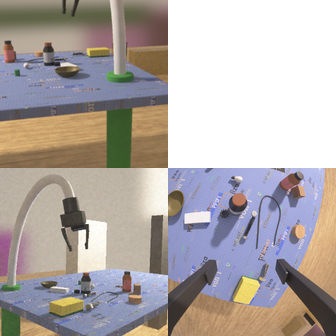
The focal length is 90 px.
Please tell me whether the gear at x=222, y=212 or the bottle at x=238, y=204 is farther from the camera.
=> gear
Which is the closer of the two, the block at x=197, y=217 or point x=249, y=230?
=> block at x=197, y=217
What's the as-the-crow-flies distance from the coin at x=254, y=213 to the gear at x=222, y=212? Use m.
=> 0.101
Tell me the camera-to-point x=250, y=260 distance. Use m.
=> 0.320
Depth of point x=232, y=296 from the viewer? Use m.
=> 0.342
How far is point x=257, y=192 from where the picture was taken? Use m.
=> 0.266
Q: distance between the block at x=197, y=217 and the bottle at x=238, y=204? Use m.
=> 0.144
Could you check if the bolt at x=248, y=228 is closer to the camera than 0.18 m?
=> No
